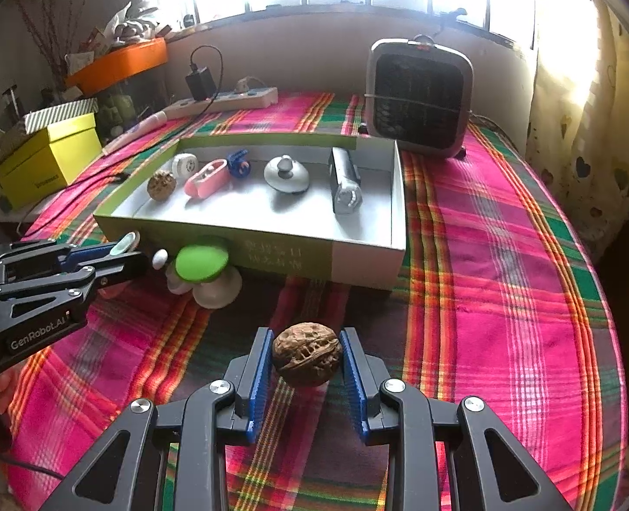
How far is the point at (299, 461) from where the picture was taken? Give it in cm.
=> Its depth is about 9.5 centimetres.
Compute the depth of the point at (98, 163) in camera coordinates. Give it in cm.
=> It's about 35.5 centimetres away.
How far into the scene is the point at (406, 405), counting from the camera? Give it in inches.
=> Estimated at 2.6 inches.
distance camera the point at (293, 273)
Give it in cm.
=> It's about 16.2 centimetres away.
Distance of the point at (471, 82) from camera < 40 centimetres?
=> Yes.
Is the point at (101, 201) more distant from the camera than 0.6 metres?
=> No.
